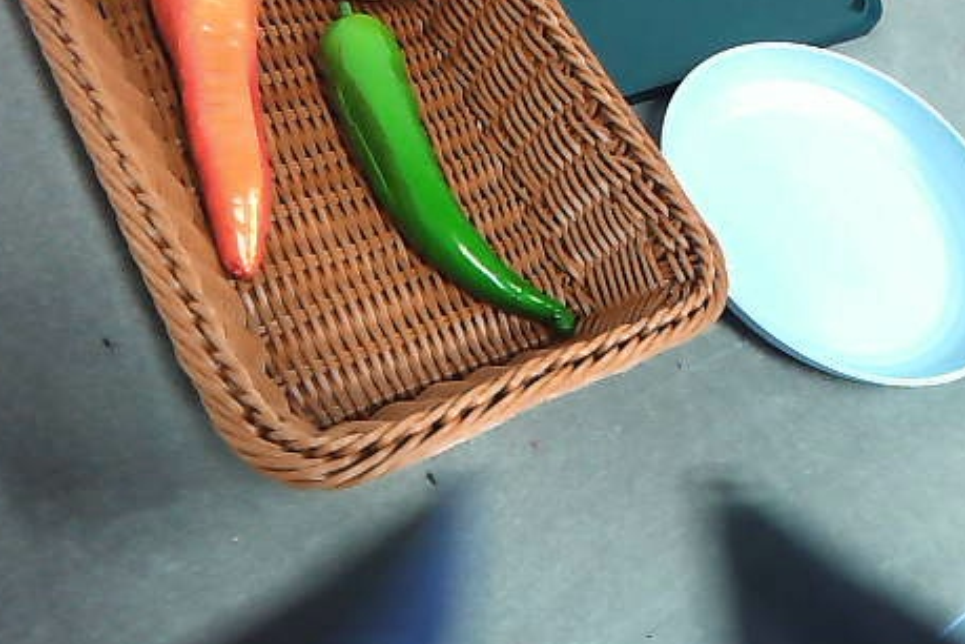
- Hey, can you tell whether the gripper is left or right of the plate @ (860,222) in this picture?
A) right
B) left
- B
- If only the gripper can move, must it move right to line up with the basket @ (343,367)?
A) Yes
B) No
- B
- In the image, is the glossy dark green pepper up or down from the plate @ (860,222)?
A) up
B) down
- A
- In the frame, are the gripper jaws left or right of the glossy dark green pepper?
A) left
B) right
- B
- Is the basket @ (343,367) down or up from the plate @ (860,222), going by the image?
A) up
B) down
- B
